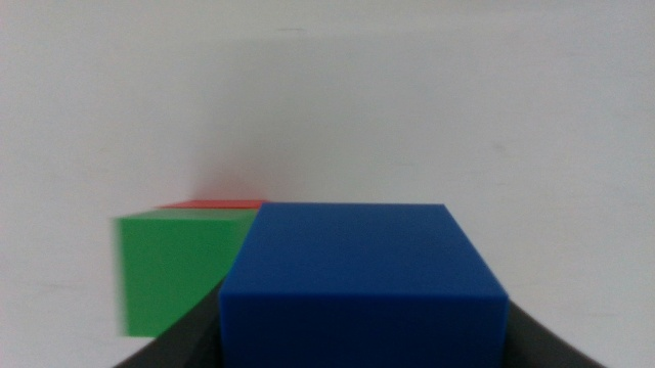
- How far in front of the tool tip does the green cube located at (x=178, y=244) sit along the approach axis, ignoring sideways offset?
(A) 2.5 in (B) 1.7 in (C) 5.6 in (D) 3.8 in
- A
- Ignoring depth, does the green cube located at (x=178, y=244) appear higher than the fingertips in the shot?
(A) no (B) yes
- B
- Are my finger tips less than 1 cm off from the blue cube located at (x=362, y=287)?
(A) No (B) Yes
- A
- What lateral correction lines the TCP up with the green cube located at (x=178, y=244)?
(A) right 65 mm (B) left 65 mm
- B
